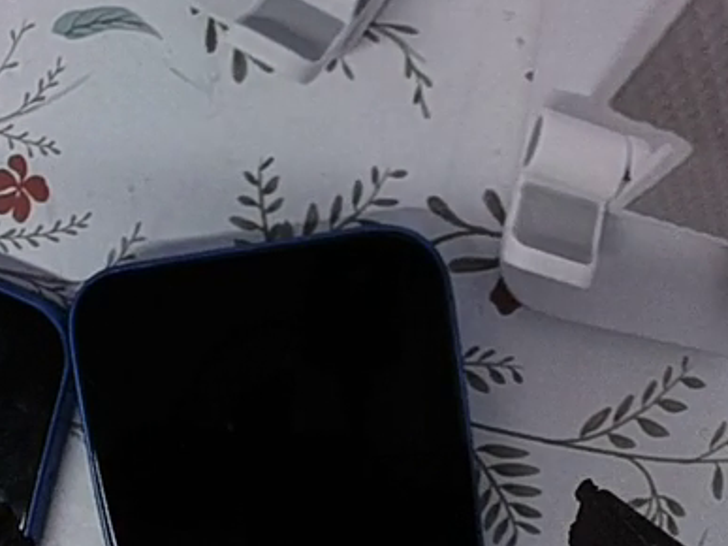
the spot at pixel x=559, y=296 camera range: 12 cm
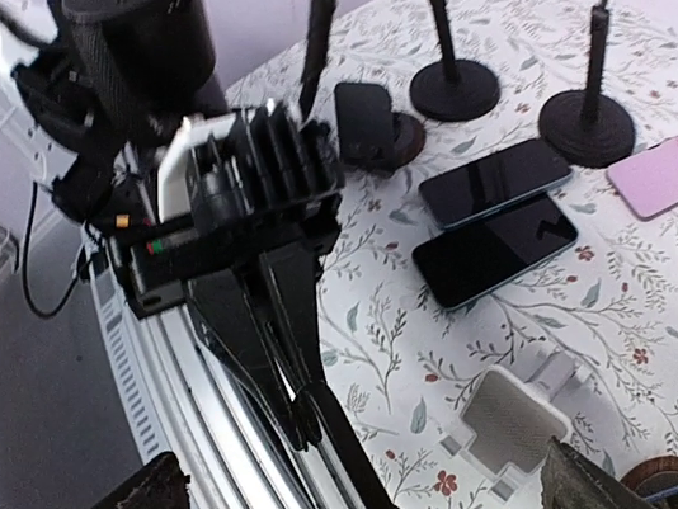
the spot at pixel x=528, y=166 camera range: 39 cm
